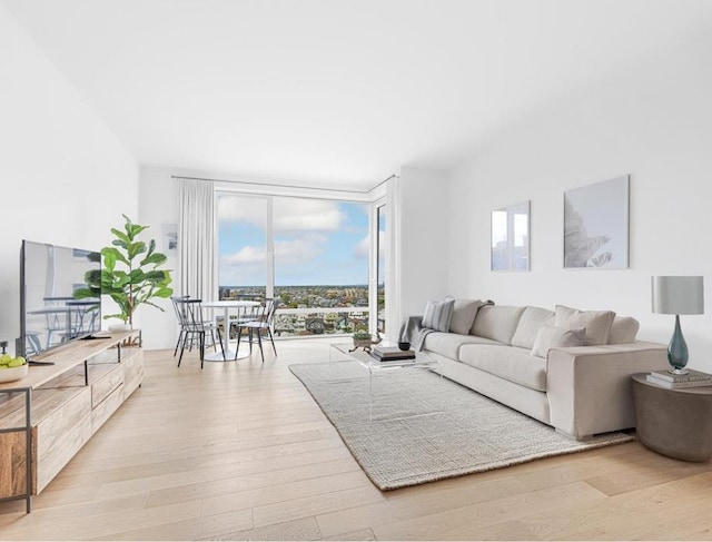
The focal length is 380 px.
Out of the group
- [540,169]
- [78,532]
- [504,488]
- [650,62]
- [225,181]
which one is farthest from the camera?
[225,181]

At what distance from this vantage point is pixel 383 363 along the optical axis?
319 cm

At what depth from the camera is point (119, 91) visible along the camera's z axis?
3514 mm

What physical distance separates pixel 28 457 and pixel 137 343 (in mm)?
2268

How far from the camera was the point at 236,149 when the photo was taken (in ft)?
16.5

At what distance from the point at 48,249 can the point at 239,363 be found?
8.65 ft

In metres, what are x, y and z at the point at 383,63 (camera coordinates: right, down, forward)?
(0.22, -1.66, 3.05)

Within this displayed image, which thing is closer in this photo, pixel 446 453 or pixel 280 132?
pixel 446 453

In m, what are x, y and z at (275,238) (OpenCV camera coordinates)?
(-1.40, -0.56, 6.57)

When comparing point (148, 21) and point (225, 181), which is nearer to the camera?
point (148, 21)

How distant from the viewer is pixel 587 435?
8.25 feet

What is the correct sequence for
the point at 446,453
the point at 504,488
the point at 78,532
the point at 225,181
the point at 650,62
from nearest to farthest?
1. the point at 78,532
2. the point at 504,488
3. the point at 446,453
4. the point at 650,62
5. the point at 225,181

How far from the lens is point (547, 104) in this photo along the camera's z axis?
148 inches

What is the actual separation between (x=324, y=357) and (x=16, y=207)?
352cm

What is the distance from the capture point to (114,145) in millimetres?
4559

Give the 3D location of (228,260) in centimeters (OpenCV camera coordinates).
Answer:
(-212, -17, 633)

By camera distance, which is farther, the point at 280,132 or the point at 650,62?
the point at 280,132

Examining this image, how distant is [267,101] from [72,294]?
237 cm

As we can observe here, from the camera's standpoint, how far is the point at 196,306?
220 inches

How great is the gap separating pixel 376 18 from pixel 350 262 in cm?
480

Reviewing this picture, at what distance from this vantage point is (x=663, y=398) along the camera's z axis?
89.1 inches

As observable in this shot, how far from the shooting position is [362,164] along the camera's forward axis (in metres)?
5.62

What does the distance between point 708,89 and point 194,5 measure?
11.8 feet
